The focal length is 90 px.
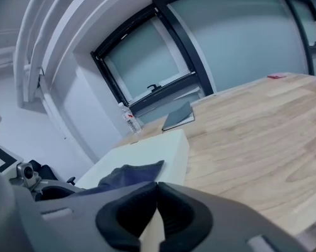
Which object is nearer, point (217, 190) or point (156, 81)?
point (217, 190)

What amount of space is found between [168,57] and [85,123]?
124.6 centimetres

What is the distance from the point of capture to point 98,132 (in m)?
1.062

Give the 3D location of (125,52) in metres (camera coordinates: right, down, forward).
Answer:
(-0.359, -0.841, 0.921)

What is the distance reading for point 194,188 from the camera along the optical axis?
137 mm

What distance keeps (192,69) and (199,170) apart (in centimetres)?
94.0

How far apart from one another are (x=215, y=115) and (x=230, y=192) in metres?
0.287

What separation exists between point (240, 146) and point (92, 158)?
1646 millimetres

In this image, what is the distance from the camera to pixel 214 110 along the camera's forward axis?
37.1 centimetres

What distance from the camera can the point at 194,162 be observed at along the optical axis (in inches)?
7.41

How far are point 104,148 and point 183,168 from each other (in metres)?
1.285

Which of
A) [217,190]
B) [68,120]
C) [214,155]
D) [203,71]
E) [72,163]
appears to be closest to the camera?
[217,190]

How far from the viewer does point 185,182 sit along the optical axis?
15.4cm

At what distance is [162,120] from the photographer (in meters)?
0.604

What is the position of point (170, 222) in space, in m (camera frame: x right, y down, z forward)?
(0.013, 0.096, 0.068)

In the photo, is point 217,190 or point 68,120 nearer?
point 217,190

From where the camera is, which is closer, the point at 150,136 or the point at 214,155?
the point at 214,155

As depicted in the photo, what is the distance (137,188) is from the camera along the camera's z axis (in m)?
0.086

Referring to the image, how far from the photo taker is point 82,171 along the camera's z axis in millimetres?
1090

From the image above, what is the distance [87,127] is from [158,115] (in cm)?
94.7

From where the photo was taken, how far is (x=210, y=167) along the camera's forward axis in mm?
156

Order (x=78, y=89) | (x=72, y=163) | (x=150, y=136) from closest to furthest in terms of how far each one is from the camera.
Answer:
(x=150, y=136)
(x=78, y=89)
(x=72, y=163)

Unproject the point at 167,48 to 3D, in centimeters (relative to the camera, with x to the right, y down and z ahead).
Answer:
(9.2, -78.4, 83.4)
